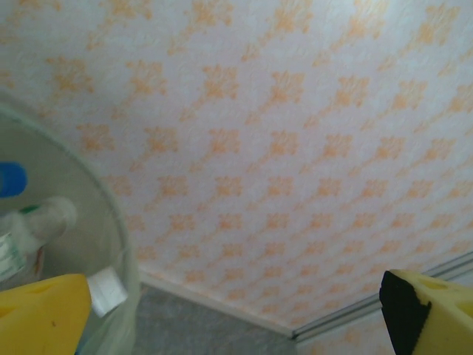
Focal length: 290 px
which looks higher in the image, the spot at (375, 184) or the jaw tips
the spot at (375, 184)
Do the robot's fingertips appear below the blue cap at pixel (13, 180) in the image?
yes
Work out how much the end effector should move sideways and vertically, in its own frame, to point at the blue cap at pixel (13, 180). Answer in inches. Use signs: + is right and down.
(-7.5, 1.5)
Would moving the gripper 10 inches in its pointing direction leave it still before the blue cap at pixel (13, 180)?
no
